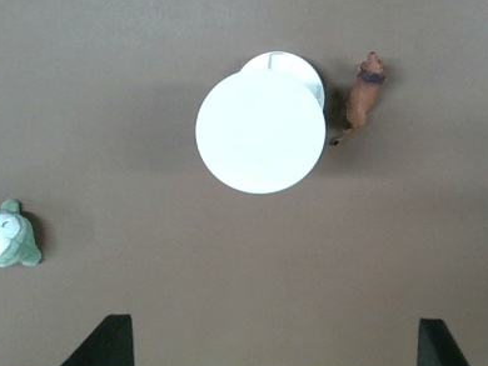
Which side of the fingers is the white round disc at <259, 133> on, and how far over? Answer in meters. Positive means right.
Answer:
-0.032
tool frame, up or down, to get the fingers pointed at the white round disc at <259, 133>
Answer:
up
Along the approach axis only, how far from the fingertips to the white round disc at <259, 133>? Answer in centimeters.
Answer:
27.6
